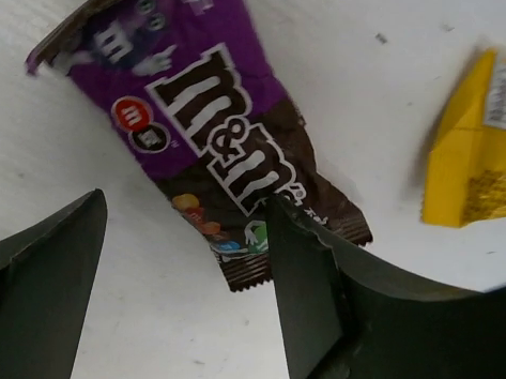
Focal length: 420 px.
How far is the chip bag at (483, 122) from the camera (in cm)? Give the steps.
Physical size ≈ 5.6 cm
Edge pixels: (483, 55), (483, 218)
Size in pixels = 218 − 55 = 163 px
Distance from the camera = focal length × physical size / size in pixels = 420 × 5.6 / 163 = 14.4 cm
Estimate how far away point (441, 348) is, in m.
0.047
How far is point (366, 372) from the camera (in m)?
0.064
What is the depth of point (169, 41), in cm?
10.7
